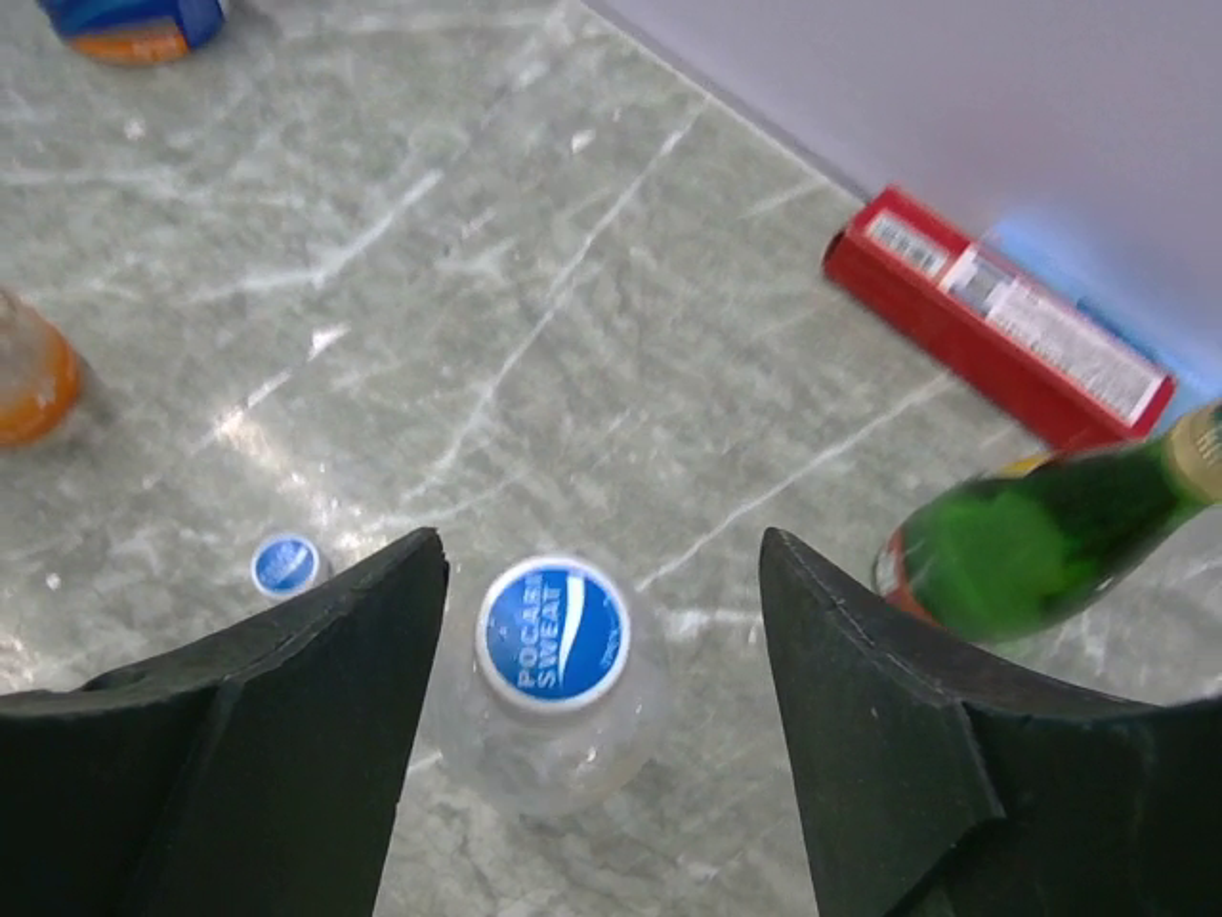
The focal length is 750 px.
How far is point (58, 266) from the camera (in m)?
0.384
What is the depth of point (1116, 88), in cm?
34.2
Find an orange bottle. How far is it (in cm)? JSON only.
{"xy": [41, 371], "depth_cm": 32.5}
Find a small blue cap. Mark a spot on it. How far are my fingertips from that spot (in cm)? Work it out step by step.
Where the fingertips would meet: at (598, 547), depth ≈ 14.9 cm
Small blue cap: at (287, 562), depth ≈ 32.7 cm
Ahead = object depth - fingertip depth = 32.7 - 14.9 = 17.8 cm
Right of the fingertips ≈ -14.3 cm
Down from the fingertips ≈ 2.9 cm
Straight-line distance = √(ahead² + right² + down²) = √(17.8² + (-14.3)² + 2.9²) = 23.0 cm
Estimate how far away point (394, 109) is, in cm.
44.9
